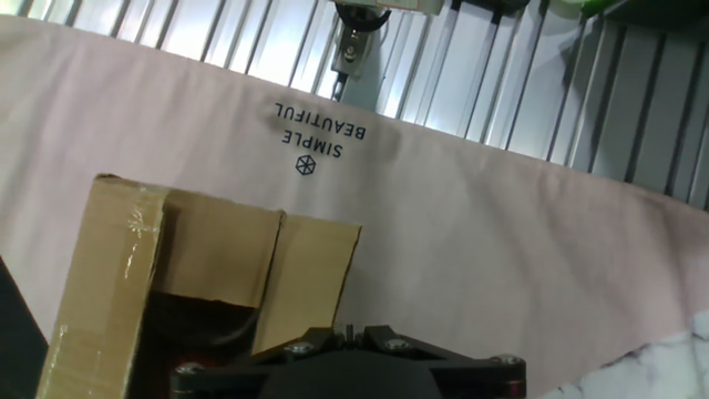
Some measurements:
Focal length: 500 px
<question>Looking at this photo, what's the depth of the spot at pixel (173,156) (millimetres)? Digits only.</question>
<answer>431</answer>
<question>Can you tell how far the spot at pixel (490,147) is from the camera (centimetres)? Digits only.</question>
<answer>45</answer>
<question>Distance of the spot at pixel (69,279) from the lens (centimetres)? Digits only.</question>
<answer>28</answer>
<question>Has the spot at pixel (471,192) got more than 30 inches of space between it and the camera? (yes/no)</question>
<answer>No</answer>
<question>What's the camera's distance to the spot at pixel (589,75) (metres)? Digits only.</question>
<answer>0.47</answer>
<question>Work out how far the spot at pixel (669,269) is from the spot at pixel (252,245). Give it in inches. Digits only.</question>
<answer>15</answer>
